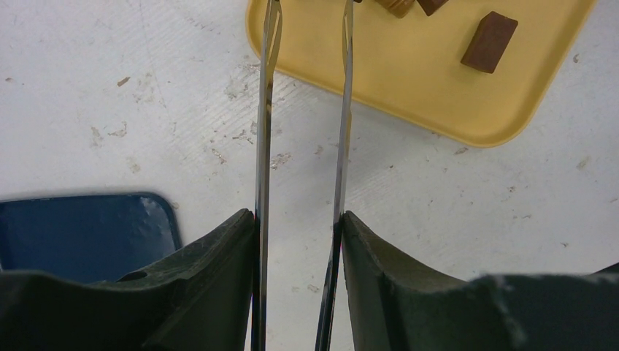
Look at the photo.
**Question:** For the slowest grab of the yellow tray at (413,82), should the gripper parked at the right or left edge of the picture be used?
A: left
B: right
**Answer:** A

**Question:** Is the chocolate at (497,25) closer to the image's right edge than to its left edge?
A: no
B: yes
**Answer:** B

